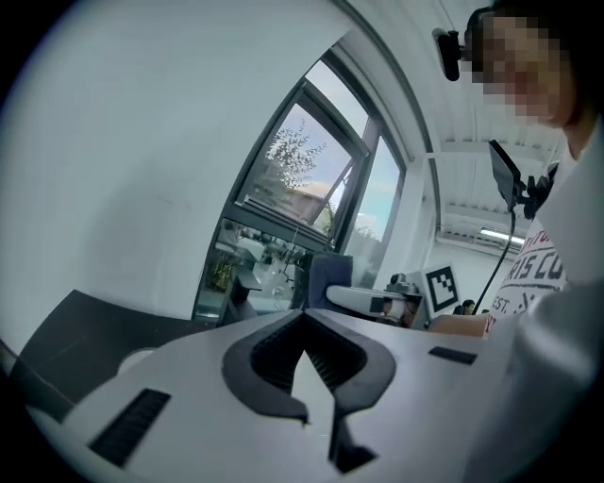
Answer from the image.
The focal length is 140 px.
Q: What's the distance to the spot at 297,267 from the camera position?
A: 102.2 cm.
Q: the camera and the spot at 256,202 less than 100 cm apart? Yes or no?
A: Yes.
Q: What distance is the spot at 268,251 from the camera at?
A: 86.0 cm.
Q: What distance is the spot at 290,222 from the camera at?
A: 75.6 cm.
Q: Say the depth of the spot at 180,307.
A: 28.6 cm.
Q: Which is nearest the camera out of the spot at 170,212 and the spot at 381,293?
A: The spot at 381,293.
